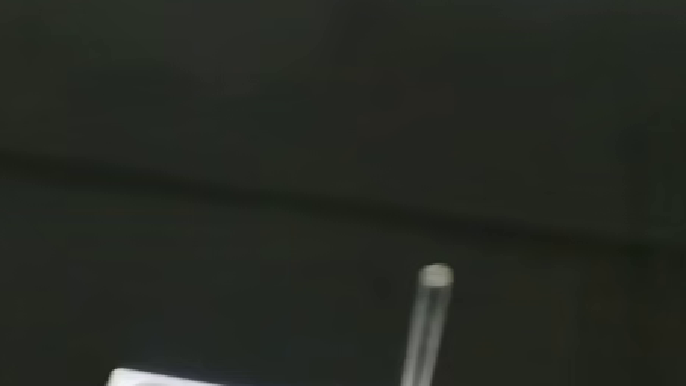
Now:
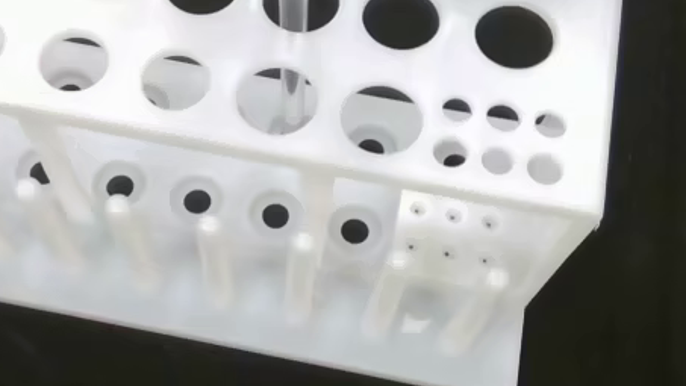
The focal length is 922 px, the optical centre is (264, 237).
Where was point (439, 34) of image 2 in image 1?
out of view
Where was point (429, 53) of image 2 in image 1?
out of view
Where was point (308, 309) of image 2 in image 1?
out of view
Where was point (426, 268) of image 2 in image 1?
out of view
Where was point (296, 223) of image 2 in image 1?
out of view
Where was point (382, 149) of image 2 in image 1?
out of view
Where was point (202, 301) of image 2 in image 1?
out of view
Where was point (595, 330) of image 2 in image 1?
out of view
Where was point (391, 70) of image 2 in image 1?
out of view
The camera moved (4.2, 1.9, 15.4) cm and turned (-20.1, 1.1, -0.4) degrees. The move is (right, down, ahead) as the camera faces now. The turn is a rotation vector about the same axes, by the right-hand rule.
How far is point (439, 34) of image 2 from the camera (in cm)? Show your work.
Same point in image 1: out of view, so can't triangulate
Depth by eye ≈ 25.5 cm
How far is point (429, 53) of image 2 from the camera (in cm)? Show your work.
Same point in image 1: out of view, so can't triangulate
Depth by eye ≈ 25.3 cm
